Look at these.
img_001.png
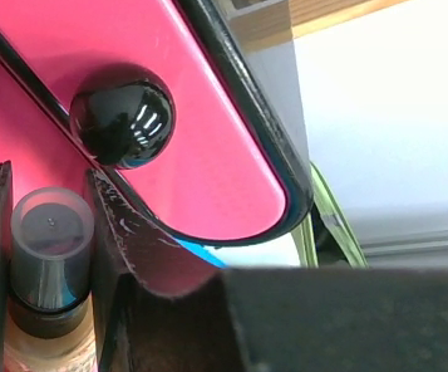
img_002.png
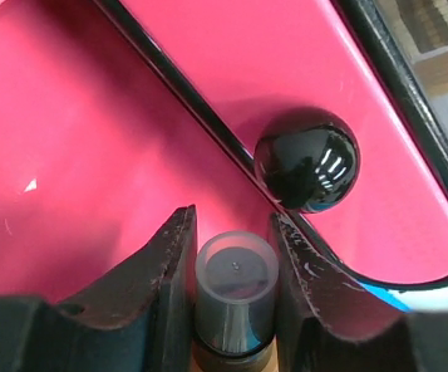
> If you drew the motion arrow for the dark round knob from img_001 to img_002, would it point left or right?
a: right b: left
a
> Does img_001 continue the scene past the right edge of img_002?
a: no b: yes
b
